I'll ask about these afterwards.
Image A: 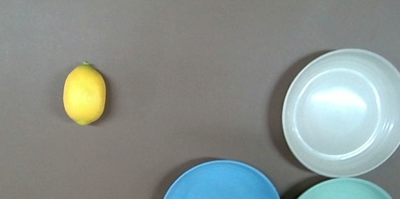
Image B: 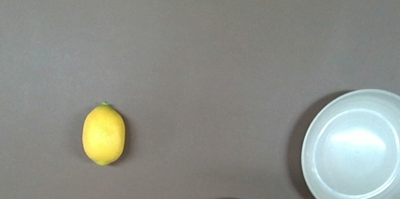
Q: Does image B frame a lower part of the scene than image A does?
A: no
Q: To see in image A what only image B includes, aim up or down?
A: up
